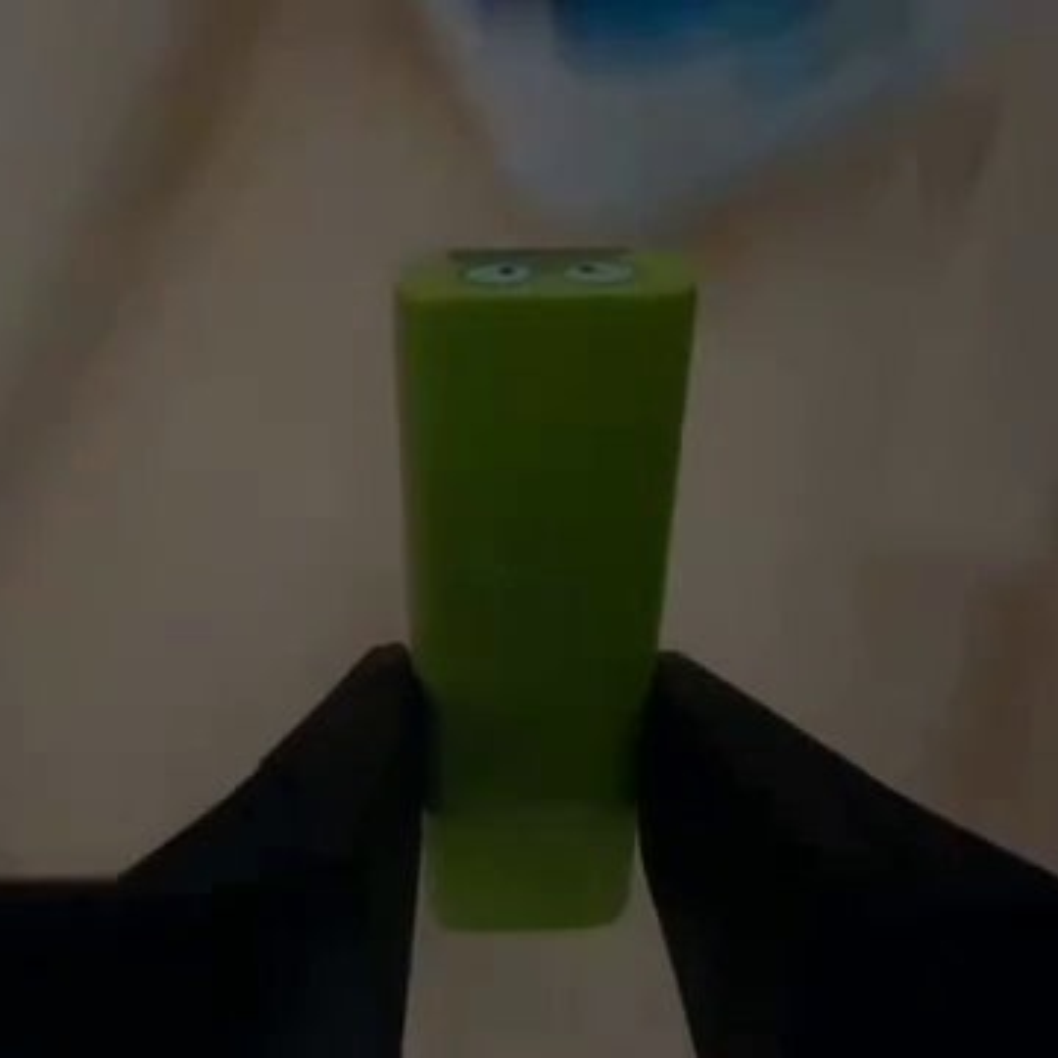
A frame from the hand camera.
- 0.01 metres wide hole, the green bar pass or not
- No.
